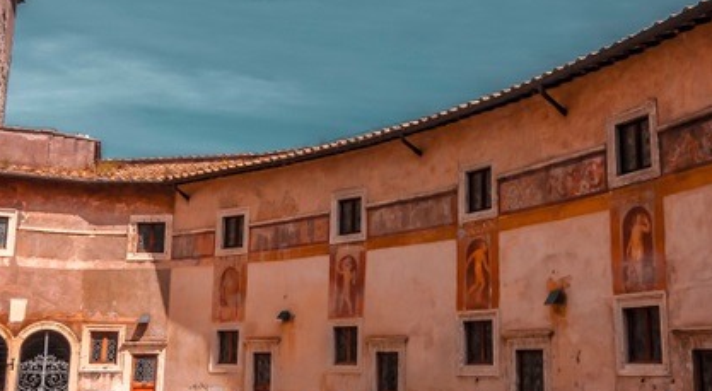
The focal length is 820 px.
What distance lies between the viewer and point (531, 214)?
1642cm

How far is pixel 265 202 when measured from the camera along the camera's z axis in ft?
78.6

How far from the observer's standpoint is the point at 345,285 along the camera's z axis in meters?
21.1

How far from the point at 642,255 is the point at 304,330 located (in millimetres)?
10741

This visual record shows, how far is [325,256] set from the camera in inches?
861

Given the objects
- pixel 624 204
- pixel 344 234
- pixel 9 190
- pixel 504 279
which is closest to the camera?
pixel 624 204

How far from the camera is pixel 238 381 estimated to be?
23521 mm

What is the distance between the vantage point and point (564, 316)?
50.2 feet

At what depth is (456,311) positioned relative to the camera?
18009mm

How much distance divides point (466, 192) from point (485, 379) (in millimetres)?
4210

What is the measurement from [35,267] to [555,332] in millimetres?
16565

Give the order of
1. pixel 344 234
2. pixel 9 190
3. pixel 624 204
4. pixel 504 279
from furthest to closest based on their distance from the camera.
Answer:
pixel 9 190 → pixel 344 234 → pixel 504 279 → pixel 624 204

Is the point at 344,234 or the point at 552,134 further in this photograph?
the point at 344,234

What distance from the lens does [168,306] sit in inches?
1004

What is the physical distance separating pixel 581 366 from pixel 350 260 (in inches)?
306

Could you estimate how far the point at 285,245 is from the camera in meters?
23.1

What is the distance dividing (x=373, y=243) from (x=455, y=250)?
279 cm

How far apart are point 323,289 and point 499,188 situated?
21.1 feet

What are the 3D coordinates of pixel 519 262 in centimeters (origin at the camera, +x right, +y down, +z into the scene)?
(344, 139, 1656)

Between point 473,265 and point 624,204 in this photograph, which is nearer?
point 624,204

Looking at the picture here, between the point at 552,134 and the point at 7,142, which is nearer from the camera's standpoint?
the point at 552,134

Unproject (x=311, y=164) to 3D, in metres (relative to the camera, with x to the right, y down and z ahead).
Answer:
(-1.13, -0.81, 22.84)

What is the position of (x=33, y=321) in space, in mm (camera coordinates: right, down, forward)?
(-9318, 3756, 24888)
